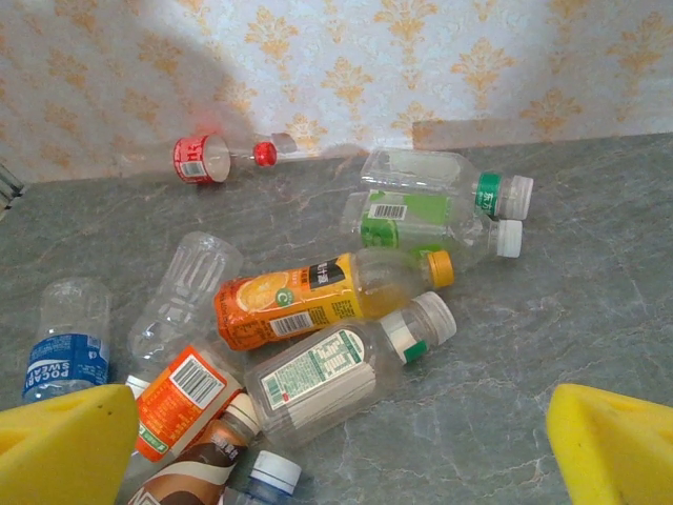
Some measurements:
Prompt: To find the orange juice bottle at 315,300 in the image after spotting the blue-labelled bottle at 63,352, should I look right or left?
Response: right

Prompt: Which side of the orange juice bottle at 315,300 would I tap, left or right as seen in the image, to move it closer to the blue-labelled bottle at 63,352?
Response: right

